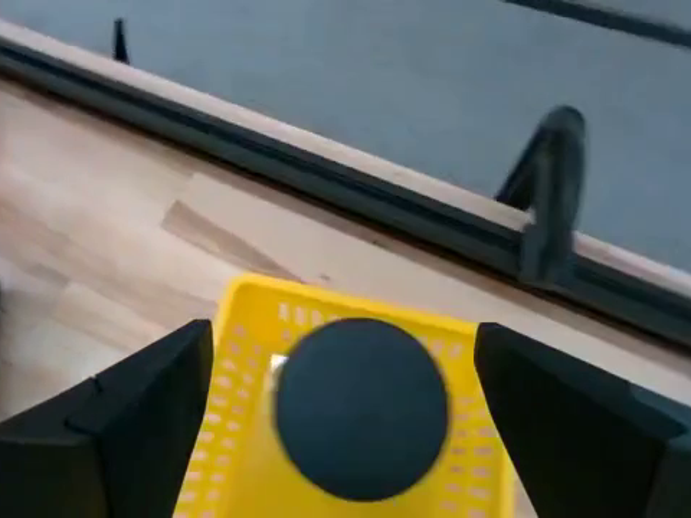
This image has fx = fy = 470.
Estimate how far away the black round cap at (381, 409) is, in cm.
11.8
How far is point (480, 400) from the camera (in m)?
0.170
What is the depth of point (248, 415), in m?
0.208
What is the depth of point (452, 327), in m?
0.170
